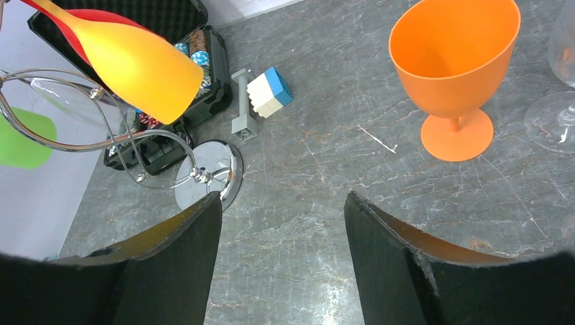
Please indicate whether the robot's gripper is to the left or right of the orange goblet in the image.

left

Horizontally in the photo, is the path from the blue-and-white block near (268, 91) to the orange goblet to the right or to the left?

right

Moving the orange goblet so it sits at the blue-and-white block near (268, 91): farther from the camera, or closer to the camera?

farther

